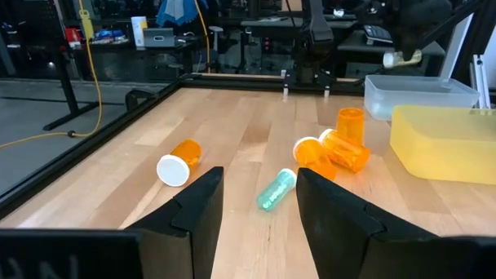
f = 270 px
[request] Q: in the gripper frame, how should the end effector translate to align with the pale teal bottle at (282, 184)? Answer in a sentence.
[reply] The move is 46 mm to the right and 117 mm down.
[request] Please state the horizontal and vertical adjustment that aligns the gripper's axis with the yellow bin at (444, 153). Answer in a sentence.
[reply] To line the gripper up with the yellow bin at (444, 153) in its own frame, it should move 262 mm to the right and 86 mm down.
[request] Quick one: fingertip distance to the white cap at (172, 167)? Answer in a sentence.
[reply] Distance is 265 mm.
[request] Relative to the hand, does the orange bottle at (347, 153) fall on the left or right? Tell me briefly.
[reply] Right, judging by the image.
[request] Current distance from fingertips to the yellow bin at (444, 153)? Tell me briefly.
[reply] About 353 mm.
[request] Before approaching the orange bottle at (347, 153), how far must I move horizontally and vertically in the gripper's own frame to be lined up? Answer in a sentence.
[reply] In the gripper's frame, pointing the fingers straight at the orange bottle at (347, 153) calls for a shift of 151 mm to the right and 102 mm down.
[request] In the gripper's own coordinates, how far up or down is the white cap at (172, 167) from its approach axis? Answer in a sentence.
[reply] The up/down offset of the white cap at (172, 167) from the tool axis, in the gripper frame, is 107 mm down.
